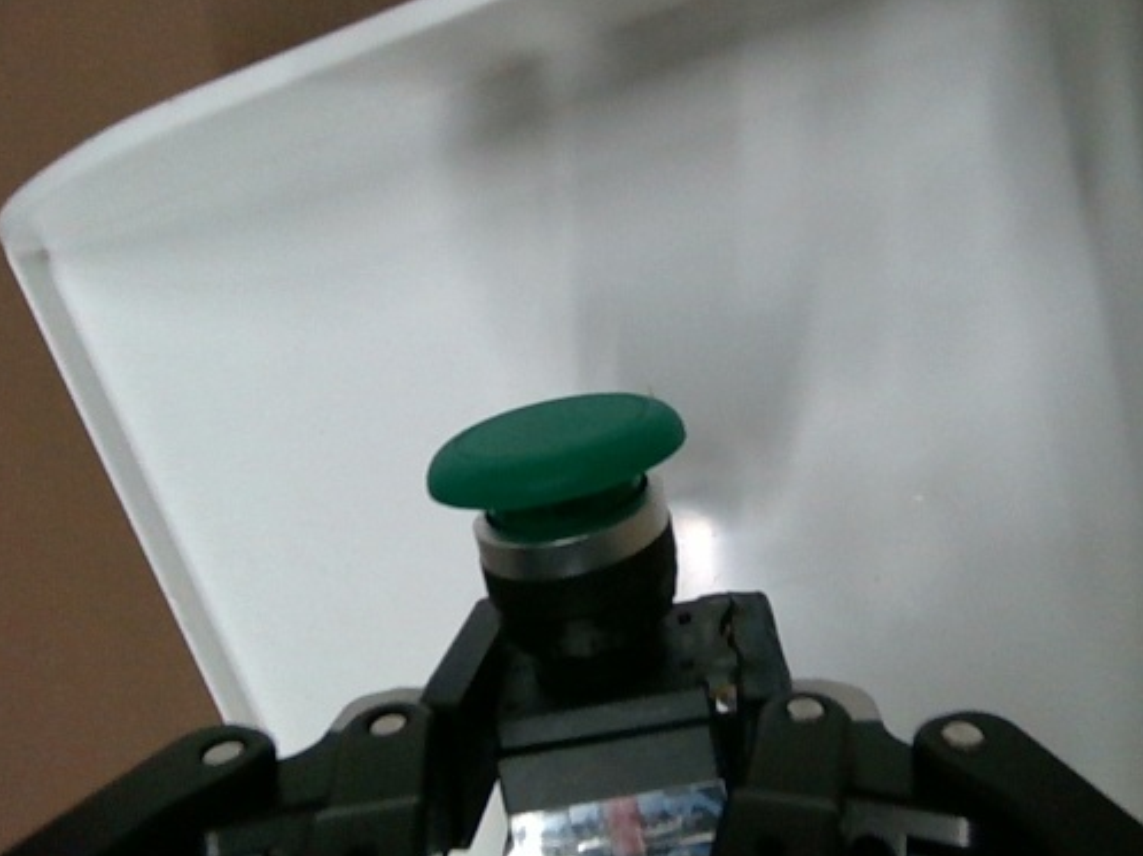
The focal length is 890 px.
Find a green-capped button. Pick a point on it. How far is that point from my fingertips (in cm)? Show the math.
Where the fingertips would meet: pixel (619, 643), depth: about 16.4 cm
Green-capped button: pixel (542, 455), depth: about 12.4 cm
Ahead = object depth - fingertip depth = 12.4 - 16.4 = -4.0 cm
Right of the fingertips: about -0.8 cm
Down from the fingertips: about -4.1 cm
Distance = sqrt(ahead^2 + right^2 + down^2) = sqrt((-4.0)^2 + (-0.8)^2 + (-4.1)^2) = 5.8 cm
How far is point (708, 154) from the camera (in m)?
0.198
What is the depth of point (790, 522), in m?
0.217
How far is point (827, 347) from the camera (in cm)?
20.6
